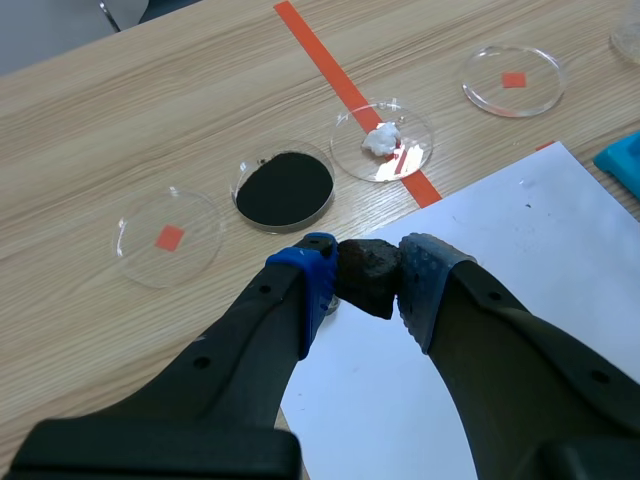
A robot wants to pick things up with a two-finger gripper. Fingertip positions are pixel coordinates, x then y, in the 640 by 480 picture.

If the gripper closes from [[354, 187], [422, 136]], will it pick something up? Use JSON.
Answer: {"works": false, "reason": "slips"}

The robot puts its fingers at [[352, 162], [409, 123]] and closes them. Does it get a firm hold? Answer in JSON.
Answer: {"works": true}

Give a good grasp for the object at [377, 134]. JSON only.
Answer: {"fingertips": [[364, 130], [405, 158]]}

